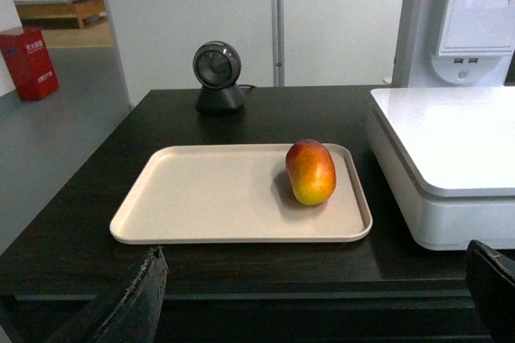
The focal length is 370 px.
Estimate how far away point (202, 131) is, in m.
0.669
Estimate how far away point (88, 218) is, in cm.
45.9
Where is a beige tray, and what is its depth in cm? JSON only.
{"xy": [208, 194], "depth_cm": 49.2}
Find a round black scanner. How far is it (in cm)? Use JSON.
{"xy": [217, 75], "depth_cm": 71.5}
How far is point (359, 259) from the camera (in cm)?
38.8
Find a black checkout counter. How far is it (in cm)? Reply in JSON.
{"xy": [254, 263], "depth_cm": 39.0}
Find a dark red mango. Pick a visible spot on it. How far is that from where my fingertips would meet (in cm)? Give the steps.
Where the fingertips would meet: pixel (313, 254), depth ~ 10.0 cm
Dark red mango: pixel (310, 173), depth ~ 44.2 cm
Ahead = object depth - fingertip depth = 44.2 - 10.0 = 34.2 cm
Right of the fingertips ~ 2.6 cm
Down from the fingertips ~ -1.9 cm
Distance = sqrt(ahead**2 + right**2 + down**2) = sqrt(34.2**2 + 2.6**2 + (-1.9)**2) = 34.4 cm
